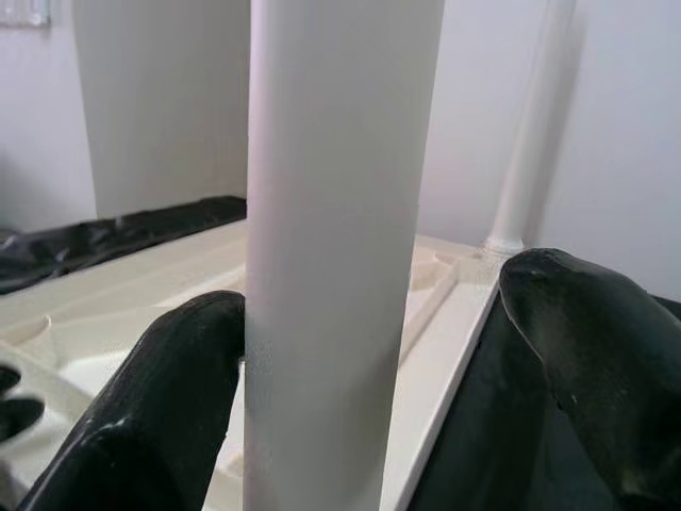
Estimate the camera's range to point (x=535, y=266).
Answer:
8.6 centimeters
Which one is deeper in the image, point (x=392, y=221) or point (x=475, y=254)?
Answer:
Point (x=475, y=254)
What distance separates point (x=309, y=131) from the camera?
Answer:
7.0 centimeters
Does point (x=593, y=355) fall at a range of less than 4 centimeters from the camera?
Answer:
No
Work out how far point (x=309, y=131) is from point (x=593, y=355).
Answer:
5.8 centimeters
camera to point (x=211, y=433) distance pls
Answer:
6.9 centimeters
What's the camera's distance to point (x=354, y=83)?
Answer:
7.0 centimeters
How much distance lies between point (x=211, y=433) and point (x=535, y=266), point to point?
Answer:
6.7 centimeters
